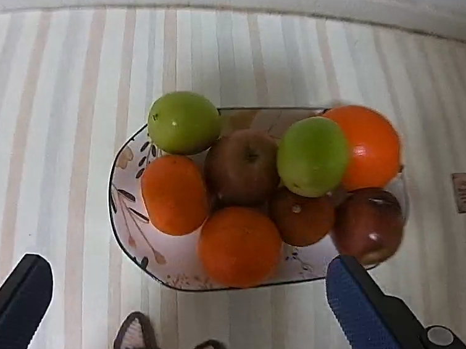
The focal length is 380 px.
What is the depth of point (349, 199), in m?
0.292
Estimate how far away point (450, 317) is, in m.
0.307
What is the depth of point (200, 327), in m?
0.298
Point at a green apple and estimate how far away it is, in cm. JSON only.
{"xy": [313, 151], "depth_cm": 25.4}
